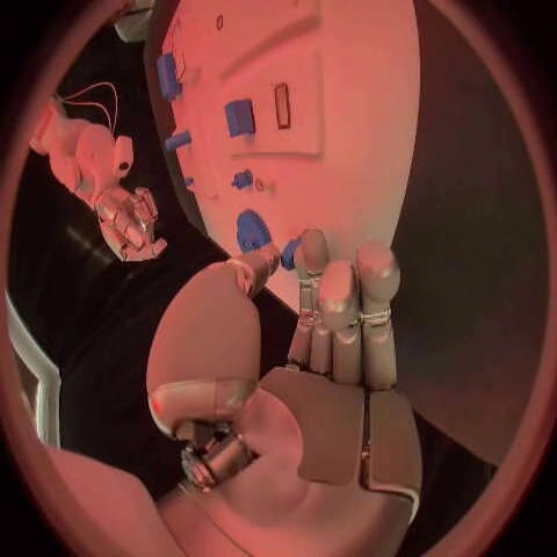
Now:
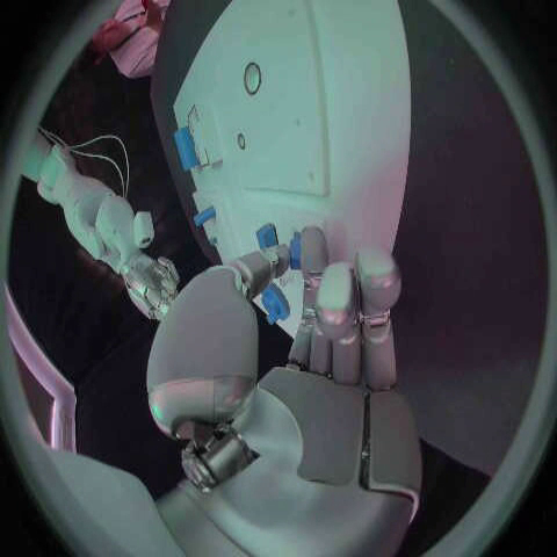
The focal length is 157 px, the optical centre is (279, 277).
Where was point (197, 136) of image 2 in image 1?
[178, 48]
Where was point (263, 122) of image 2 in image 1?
out of view
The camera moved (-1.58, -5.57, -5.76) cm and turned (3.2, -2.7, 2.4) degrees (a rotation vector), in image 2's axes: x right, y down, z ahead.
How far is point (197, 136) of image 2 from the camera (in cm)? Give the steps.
In image 1: (178, 48)
Lens distortion: too large to triangulate
Depth by eye ≈ 15.5 cm
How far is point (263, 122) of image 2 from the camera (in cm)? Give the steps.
In image 1: out of view, so can't triangulate
Depth by eye ≈ 10.0 cm
